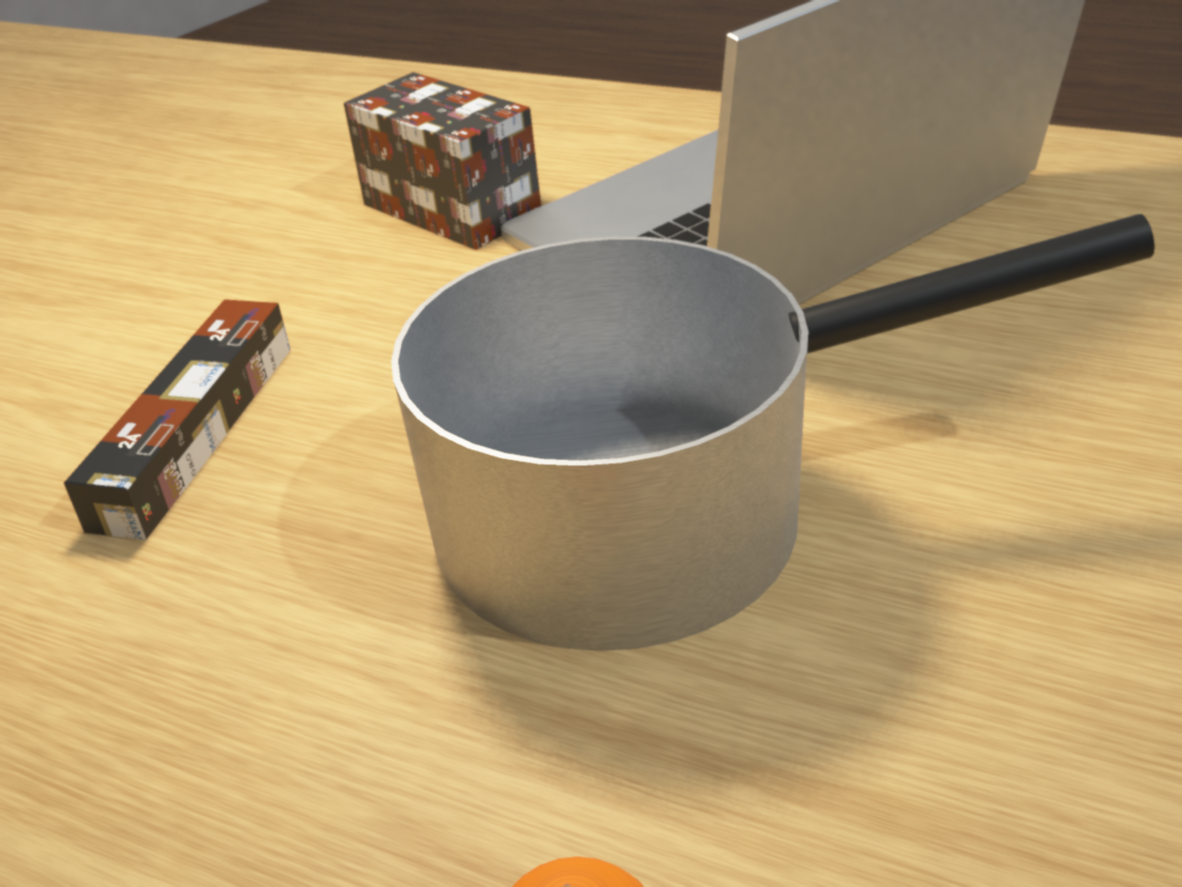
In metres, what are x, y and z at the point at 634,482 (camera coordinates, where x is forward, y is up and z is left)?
(0.558, -0.017, -0.019)

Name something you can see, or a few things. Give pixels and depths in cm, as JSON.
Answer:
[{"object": "box", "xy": [177, 421], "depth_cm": 74.0}]

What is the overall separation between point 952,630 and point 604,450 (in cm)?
22.2

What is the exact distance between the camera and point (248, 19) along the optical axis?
141.93 inches

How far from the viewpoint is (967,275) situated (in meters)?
0.622

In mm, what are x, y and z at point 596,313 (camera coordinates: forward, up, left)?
(733, 73, -3)

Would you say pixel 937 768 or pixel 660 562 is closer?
pixel 937 768

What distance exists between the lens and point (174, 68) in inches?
51.32

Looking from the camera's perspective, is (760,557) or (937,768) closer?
(937,768)

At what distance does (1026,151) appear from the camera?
938 mm

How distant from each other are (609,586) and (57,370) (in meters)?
0.465

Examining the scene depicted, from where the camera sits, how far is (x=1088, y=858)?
512 millimetres

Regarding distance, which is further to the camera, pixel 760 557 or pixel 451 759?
pixel 760 557

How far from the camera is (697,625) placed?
0.623 metres

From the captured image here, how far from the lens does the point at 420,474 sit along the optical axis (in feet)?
2.057

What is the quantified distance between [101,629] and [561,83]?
0.711 m

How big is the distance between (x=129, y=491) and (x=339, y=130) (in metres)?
0.541

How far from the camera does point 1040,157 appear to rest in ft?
3.266
